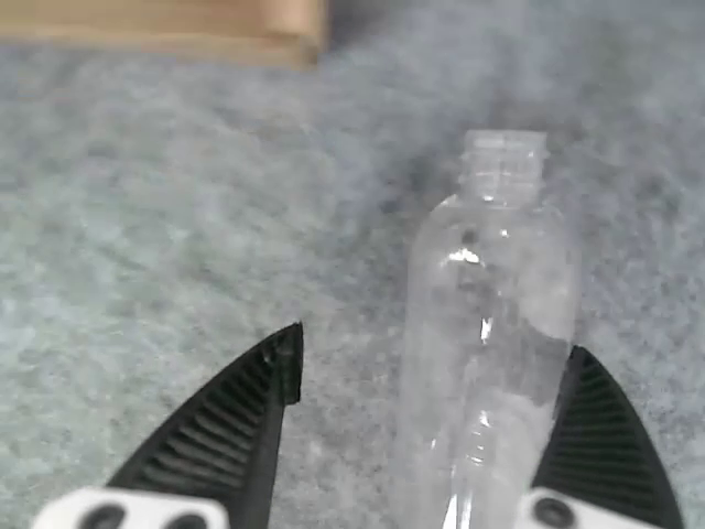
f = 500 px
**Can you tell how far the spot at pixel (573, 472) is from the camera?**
8.4 centimetres

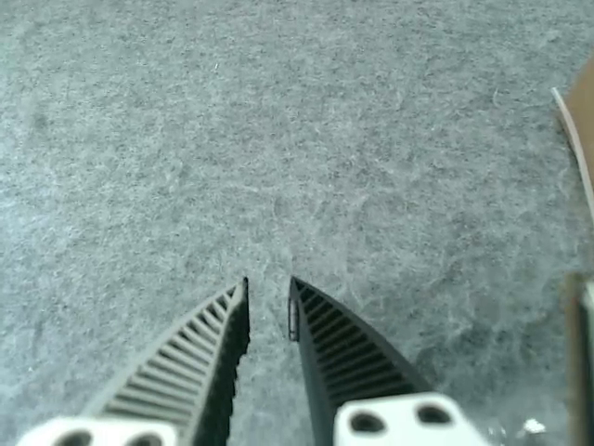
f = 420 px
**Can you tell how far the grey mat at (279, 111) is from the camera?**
21.3 centimetres

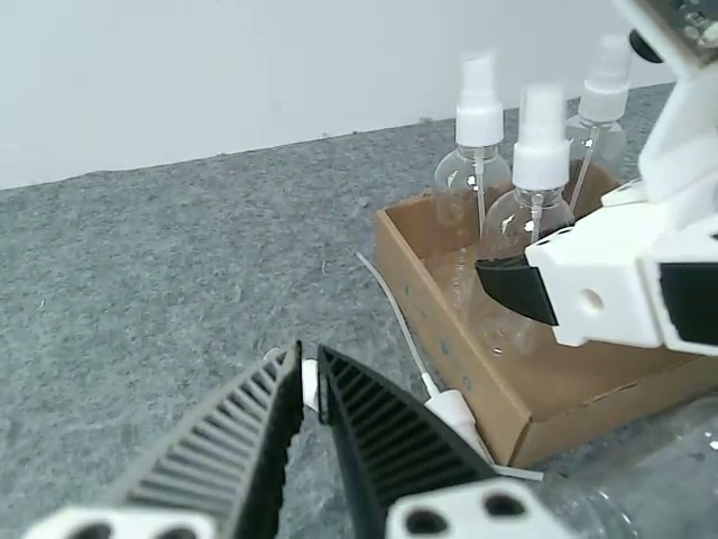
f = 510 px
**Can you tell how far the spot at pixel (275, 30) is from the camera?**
37.6 centimetres

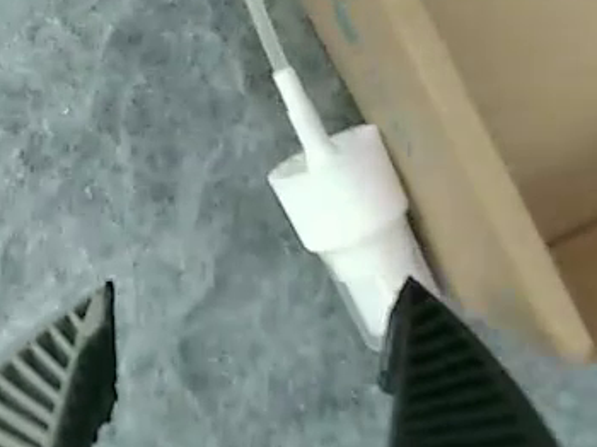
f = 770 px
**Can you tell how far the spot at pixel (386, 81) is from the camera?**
12.3 centimetres

